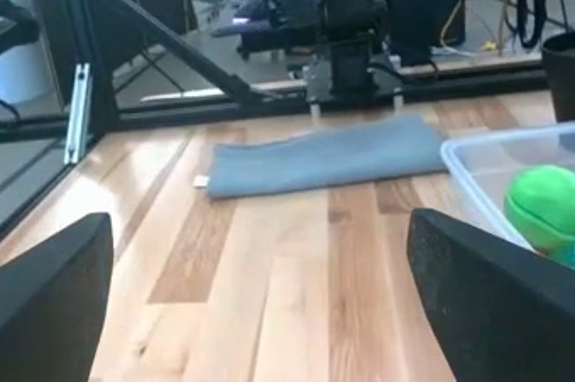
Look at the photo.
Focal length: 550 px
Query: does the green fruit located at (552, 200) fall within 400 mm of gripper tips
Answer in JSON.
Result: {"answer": true}
